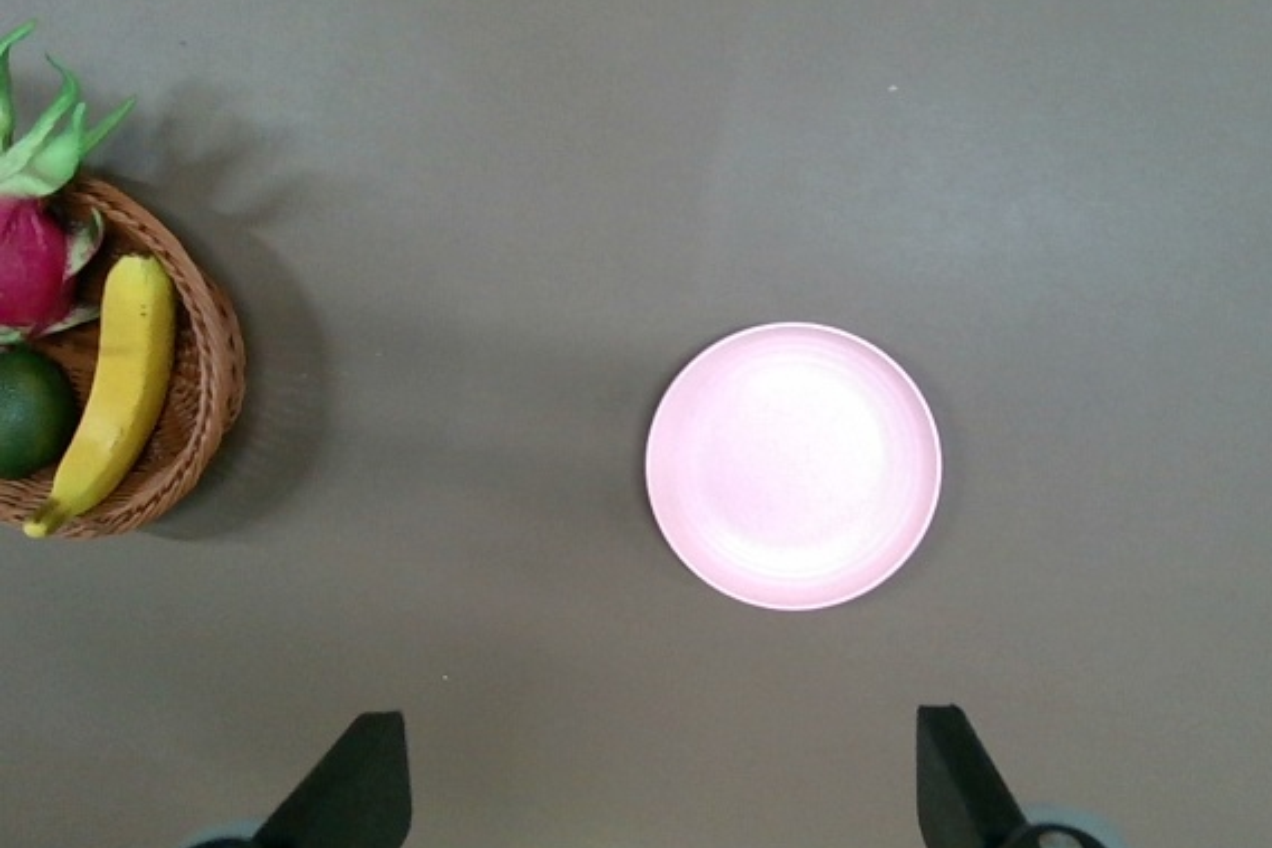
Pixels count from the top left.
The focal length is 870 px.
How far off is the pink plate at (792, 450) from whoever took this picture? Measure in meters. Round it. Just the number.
0.59
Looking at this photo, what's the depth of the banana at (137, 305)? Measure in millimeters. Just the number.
542
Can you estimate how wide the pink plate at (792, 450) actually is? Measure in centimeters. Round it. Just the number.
20
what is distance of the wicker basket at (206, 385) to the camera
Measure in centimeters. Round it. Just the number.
55
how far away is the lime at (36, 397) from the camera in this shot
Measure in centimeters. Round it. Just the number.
57
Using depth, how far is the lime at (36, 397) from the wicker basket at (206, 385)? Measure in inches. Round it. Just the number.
5
